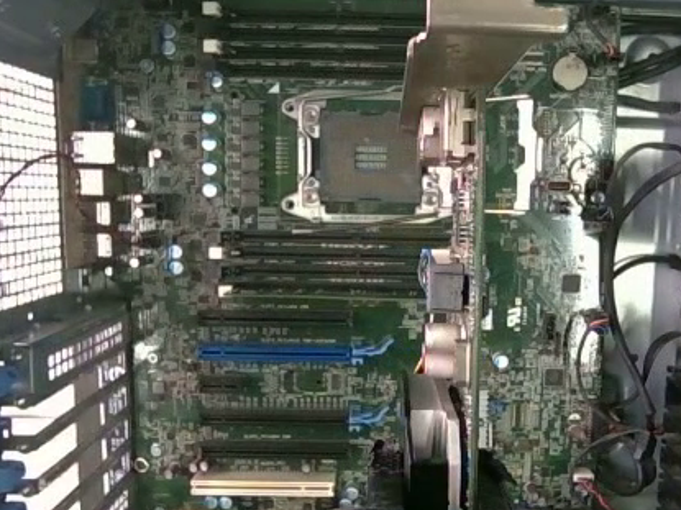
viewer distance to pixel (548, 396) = 38 centimeters.
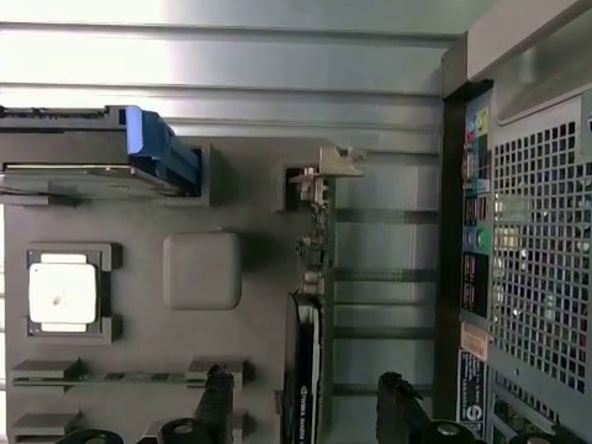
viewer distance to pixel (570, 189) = 21 centimeters.
